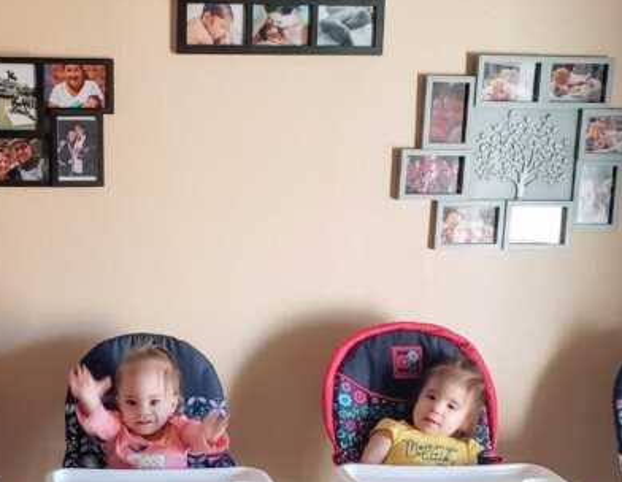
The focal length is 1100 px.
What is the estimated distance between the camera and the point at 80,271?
110 inches

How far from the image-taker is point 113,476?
2.37 m

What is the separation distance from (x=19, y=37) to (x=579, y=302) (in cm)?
164

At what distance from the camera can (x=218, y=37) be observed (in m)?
2.83

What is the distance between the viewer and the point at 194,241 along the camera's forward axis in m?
2.86

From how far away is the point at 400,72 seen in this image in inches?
116

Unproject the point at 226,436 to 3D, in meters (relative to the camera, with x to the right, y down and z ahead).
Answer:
(-0.20, 0.47, 2.61)

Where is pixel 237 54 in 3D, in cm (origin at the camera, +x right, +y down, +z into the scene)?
(-19, -47, 285)

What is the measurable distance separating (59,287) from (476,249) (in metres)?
1.12

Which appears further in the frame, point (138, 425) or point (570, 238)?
point (570, 238)

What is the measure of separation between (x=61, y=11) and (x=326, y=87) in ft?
2.30

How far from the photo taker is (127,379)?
2560 mm

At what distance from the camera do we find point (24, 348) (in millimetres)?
2780

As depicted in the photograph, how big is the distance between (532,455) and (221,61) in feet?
4.50

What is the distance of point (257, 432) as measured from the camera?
2.93 m

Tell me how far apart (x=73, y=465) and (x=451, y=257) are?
3.79 ft

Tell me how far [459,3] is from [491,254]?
0.66m

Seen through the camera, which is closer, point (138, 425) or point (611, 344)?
point (138, 425)

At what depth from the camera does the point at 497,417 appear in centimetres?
293

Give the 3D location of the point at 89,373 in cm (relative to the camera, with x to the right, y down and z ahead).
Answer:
(-53, 32, 261)
